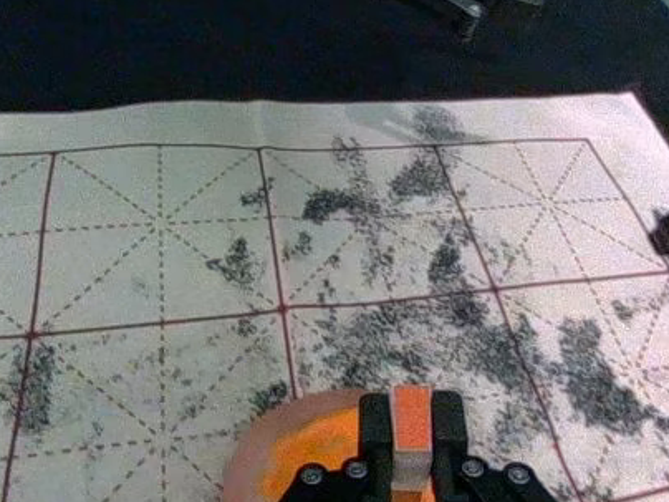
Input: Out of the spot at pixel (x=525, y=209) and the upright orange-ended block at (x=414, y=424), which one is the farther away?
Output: The spot at pixel (x=525, y=209) is the more distant one.
